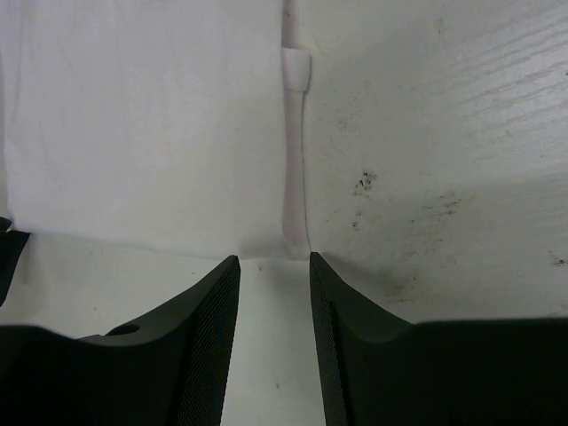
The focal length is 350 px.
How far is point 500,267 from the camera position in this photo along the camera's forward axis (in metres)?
0.115

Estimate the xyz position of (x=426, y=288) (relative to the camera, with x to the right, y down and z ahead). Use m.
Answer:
(0.052, 0.027, 0.130)

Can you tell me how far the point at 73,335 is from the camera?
327 millimetres

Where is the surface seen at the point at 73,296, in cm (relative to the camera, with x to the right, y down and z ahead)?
(-19.4, 7.4, 31.5)

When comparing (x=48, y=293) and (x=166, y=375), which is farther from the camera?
(x=48, y=293)

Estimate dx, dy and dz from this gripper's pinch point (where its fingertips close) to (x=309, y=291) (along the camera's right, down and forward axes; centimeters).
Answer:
(1.6, 1.5, 1.2)

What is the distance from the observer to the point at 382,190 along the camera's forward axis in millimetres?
135

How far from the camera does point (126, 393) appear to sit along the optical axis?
0.054 meters

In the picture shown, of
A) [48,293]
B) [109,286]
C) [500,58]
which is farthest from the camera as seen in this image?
[48,293]

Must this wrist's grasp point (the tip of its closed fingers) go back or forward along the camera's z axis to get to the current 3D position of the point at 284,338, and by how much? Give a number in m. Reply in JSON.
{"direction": "forward", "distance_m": 0.024}

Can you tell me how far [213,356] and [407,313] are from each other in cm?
7.8

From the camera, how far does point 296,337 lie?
6.63 inches

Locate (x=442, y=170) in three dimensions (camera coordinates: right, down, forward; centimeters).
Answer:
(5.5, -1.6, 12.1)

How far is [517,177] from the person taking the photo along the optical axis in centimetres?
10.9

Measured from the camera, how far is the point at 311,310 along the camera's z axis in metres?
0.161

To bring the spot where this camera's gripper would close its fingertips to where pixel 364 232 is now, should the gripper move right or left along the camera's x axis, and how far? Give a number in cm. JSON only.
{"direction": "right", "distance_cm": 3.7}

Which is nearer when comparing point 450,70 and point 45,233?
point 450,70

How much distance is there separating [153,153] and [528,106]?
7.53 inches

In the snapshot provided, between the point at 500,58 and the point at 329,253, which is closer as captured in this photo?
the point at 500,58

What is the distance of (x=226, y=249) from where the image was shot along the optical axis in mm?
188

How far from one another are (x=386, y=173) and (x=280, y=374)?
4.47 inches

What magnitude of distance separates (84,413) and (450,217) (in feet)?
0.383

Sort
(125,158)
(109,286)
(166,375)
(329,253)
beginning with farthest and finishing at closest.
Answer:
(109,286) → (125,158) → (329,253) → (166,375)

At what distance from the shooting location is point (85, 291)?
0.297 meters

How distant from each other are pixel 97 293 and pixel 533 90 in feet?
1.018

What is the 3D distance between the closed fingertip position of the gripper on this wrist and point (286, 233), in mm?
19

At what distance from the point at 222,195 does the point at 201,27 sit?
3.45 inches
